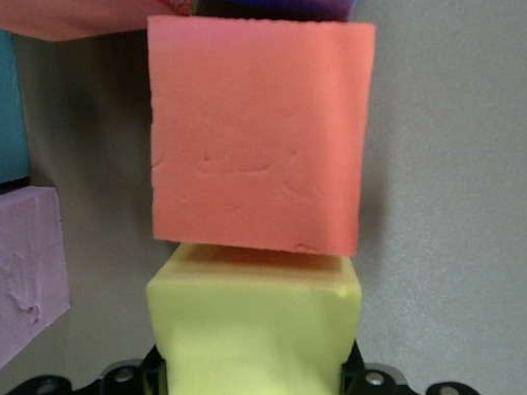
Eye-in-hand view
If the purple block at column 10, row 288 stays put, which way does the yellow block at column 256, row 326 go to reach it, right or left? left
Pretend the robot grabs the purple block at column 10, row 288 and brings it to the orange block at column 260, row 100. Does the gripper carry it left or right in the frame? right
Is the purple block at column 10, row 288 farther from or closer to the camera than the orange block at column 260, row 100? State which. farther
